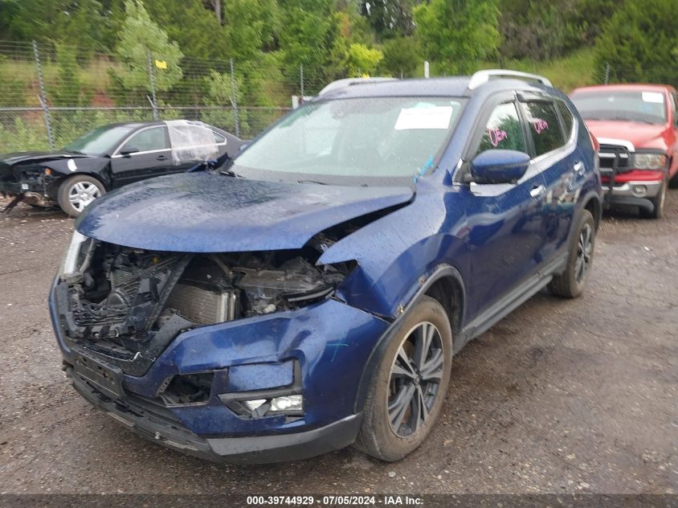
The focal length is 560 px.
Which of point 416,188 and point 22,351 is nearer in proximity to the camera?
point 416,188

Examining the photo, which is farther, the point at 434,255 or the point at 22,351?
the point at 22,351

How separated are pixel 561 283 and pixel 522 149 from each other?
1.58m

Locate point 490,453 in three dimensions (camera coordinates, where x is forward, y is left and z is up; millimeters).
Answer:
(2872, -778, -1025)

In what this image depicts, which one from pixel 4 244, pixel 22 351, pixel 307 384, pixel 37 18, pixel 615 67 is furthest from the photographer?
pixel 37 18

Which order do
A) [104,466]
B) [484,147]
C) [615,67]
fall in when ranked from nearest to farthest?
[104,466]
[484,147]
[615,67]

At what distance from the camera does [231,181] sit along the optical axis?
3308 millimetres

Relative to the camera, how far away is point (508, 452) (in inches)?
113

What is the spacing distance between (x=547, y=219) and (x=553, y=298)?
137cm

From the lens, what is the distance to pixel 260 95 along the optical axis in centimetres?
1910

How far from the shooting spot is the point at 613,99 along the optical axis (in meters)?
9.45

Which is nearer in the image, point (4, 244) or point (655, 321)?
point (655, 321)

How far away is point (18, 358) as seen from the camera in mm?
3938

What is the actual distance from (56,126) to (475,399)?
13.4m

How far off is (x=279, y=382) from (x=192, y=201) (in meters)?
1.08

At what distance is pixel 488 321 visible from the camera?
11.6 ft

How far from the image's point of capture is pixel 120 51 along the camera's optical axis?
17.5 meters

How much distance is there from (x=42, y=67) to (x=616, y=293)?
47.1 feet

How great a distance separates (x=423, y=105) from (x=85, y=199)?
7.08m

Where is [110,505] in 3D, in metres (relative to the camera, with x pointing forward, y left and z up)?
(2.48, 1.01, -1.11)

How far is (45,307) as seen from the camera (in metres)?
4.93

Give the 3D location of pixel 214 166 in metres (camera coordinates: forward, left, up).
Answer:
(4.01, 0.89, 0.62)

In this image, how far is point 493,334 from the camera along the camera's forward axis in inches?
173
